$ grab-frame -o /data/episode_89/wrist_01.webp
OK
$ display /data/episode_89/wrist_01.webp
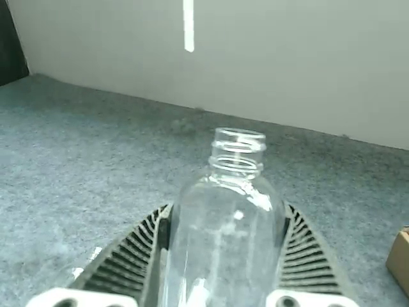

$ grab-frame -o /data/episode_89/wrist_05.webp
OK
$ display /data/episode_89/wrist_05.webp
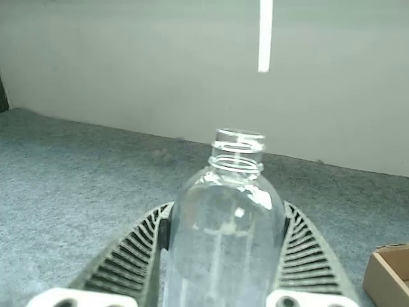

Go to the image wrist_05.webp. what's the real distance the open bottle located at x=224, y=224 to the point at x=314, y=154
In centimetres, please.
38.6 centimeters.
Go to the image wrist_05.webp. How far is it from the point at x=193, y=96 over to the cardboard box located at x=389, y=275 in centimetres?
38.0 centimeters.
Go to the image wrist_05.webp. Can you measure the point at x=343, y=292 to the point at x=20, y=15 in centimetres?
71.1 centimeters.
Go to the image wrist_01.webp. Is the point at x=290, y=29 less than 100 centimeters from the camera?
Yes.
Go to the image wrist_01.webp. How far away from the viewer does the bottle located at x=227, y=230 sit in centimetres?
10.6 centimeters.
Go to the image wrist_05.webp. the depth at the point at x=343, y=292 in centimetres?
8.0 centimeters.
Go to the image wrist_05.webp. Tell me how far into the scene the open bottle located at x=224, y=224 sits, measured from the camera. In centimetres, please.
11.3 centimeters.
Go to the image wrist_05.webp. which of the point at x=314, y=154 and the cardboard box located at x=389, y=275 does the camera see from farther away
The point at x=314, y=154.
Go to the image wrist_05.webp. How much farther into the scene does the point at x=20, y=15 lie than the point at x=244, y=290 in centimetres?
45.3 centimeters.
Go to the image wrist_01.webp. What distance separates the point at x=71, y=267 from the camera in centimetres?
24.8 centimeters.
